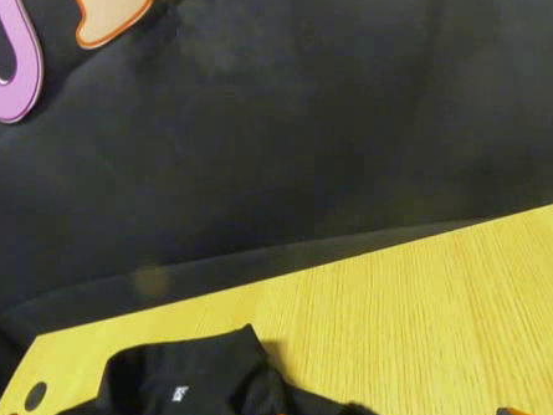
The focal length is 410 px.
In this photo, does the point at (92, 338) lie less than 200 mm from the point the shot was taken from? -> No.
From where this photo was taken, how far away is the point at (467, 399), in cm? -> 17.5
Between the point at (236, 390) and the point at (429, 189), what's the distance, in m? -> 0.294
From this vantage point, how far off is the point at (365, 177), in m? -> 0.423
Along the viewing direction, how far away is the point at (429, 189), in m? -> 0.404
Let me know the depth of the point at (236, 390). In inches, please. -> 9.2
